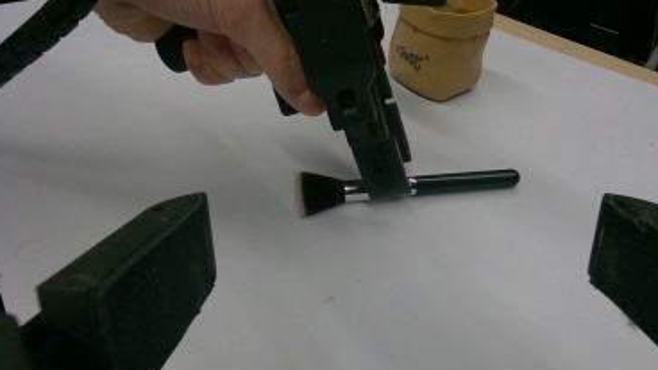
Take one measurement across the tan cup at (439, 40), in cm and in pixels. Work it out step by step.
Physical size ≈ 7.4 cm
Opposite edges: (395, 30), (482, 51)
Size in pixels = √((482 - 395)² + (51 - 30)²) = 89 px
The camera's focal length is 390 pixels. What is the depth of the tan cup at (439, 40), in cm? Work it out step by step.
Distance = focal length × physical size / size in pixels = 390 × 7.4 / 89 = 32.4 cm
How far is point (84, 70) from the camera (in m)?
0.349
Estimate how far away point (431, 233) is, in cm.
23.3
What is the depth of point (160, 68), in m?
0.358
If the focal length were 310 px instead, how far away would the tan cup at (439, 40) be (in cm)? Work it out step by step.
Distance = focal length × physical size / size in pixels = 310 × 7.4 / 89 = 25.8 cm
